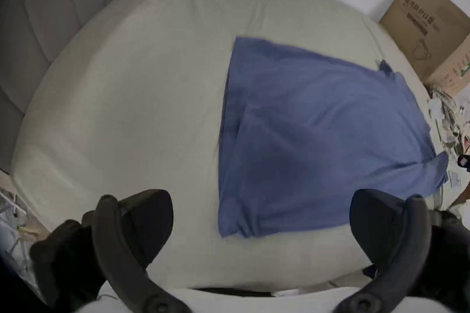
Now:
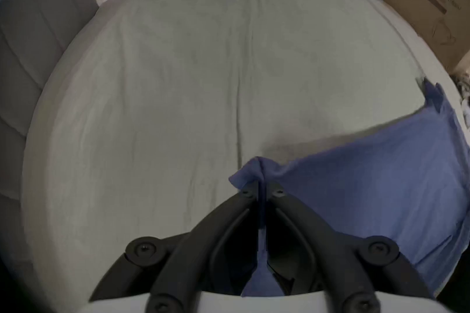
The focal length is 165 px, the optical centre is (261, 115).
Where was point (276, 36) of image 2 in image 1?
[282, 12]
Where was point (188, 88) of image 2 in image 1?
[233, 16]
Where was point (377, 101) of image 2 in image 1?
[333, 51]
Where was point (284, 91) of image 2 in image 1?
[279, 29]
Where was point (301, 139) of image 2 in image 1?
[283, 44]
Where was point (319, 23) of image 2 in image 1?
[311, 14]
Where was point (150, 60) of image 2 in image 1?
[212, 3]
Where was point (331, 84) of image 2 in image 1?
[305, 35]
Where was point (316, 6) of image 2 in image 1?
[314, 8]
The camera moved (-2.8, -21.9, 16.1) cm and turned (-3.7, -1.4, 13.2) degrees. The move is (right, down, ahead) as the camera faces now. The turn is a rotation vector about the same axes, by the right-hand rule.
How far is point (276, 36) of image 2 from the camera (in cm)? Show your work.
In image 1: (282, 12)
Lens distortion: too large to triangulate
Depth by eye ≈ 26.7 cm
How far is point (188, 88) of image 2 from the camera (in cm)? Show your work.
In image 1: (233, 16)
Lens distortion: too large to triangulate
Depth by eye ≈ 19.8 cm
